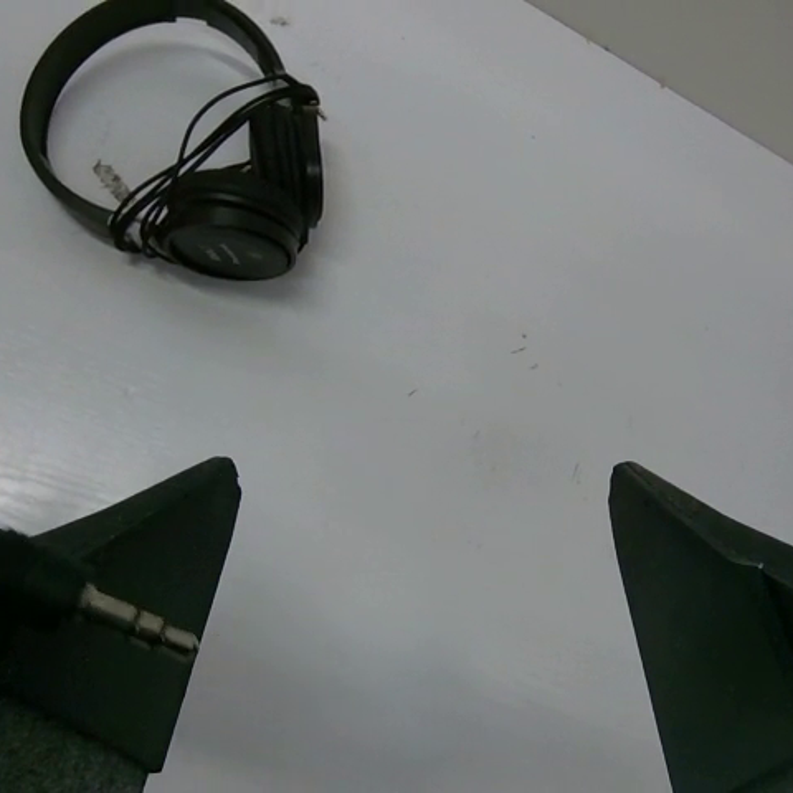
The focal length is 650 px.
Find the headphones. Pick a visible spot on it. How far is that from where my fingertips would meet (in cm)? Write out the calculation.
Where the fingertips would meet: pixel (420, 475), depth ≈ 14.9 cm
Headphones: pixel (238, 222), depth ≈ 31.1 cm
Forward = object depth − fingertip depth = 31.1 − 14.9 = 16.2 cm
Right of the fingertips ≈ -9.4 cm
Down from the fingertips ≈ -10.1 cm
Total distance = √(forward² + right² + down²) = √(16.2² + (-9.4)² + (-10.1)²) = 21.3 cm
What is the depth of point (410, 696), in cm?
33.7
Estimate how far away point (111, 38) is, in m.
0.366
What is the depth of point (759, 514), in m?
0.451
